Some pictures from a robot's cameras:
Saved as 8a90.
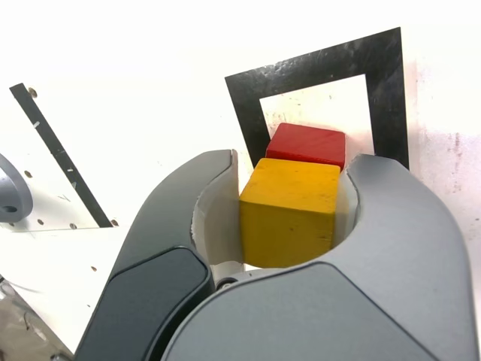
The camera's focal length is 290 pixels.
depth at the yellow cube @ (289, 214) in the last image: 4.5 inches.
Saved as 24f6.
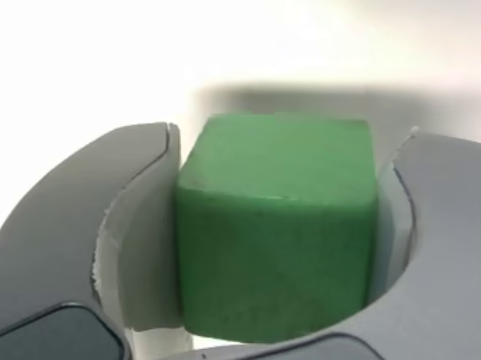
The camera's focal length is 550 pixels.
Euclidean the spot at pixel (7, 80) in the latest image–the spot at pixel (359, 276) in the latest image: 5.8 inches.
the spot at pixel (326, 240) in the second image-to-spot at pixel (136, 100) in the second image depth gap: 3.3 inches.
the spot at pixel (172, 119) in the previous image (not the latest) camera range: 8.3 inches.
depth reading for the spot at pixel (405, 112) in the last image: 7.1 inches.
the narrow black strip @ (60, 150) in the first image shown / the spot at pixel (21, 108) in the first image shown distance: 1.8 inches.
